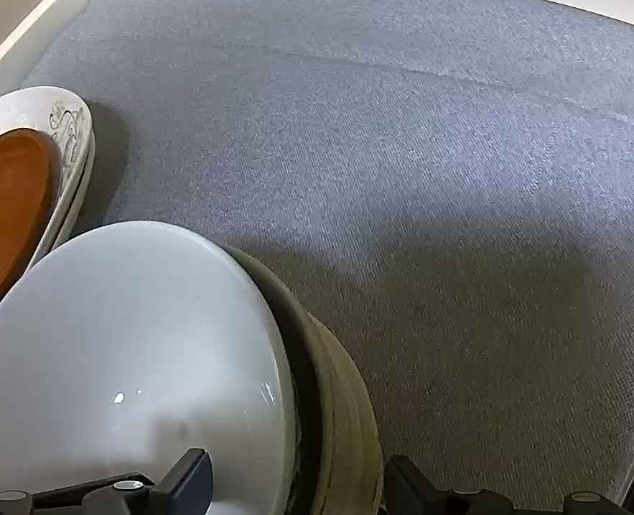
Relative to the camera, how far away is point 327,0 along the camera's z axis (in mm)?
325

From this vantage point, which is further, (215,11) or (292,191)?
(215,11)

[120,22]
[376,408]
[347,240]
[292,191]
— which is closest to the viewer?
[376,408]

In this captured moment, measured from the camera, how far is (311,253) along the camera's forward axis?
23.8 centimetres

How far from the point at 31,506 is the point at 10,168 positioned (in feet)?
1.071

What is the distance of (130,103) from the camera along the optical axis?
1.127ft

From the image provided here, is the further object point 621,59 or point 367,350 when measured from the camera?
point 621,59

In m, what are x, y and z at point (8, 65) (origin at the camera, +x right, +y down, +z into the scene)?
(-0.265, -0.180, 0.398)

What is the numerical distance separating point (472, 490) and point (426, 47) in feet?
0.740

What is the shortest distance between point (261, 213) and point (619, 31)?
0.219 m

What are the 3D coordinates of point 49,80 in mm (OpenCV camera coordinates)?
(-218, -155, 396)

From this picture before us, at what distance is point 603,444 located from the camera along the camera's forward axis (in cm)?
16.0

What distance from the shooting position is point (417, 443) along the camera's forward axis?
182 mm

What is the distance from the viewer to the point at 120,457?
153mm

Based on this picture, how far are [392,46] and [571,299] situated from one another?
17.4cm

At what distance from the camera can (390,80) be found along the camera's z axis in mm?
274

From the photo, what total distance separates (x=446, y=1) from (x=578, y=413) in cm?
24.1

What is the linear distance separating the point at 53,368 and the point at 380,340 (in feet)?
0.397

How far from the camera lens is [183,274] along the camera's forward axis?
0.431ft

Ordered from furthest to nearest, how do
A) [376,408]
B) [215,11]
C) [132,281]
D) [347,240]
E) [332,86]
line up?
[215,11] > [332,86] > [347,240] > [376,408] > [132,281]

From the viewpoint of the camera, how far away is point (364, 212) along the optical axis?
0.240 m

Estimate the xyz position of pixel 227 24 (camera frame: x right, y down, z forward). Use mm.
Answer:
(-59, -163, 346)

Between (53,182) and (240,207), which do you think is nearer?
(240,207)
